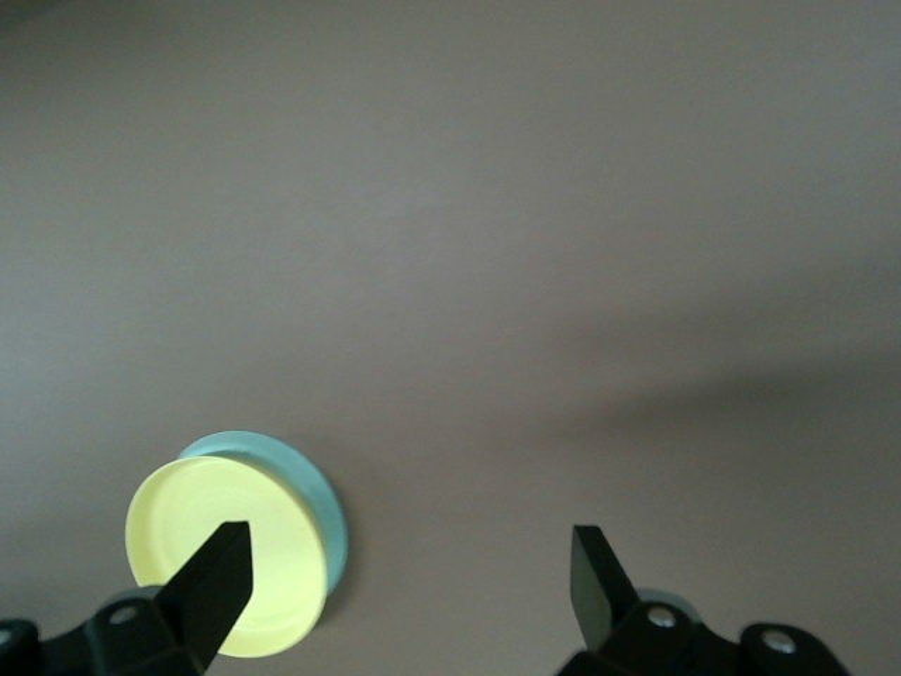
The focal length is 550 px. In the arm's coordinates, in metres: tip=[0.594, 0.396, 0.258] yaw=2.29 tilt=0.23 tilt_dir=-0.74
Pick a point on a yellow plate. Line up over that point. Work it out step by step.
Yellow plate: at (194, 493)
Where the gripper would land: (513, 371)
Error right in the picture: about -0.268 m
Error up in the picture: about -0.108 m
Picture right, in the arm's axes = (cos(yaw), sin(yaw)) = (cos(2.29), sin(2.29)) = (-0.659, 0.752)
Picture up, in the arm's axes = (-sin(yaw), cos(yaw)) = (-0.752, -0.659)
Move = error right * picture right + error up * picture up = -0.268 * (-0.659, 0.752) + (-0.108) * (-0.752, -0.659) = (0.258, -0.130) m
New position = tip + move = (0.594, 0.396) + (0.258, -0.130) = (0.852, 0.266) m
Length of the move = sqrt(0.258^2 + (-0.130)^2) = 0.289 m
Already lined up (within 0.02 m)? 0.289 >= 0.02, so no
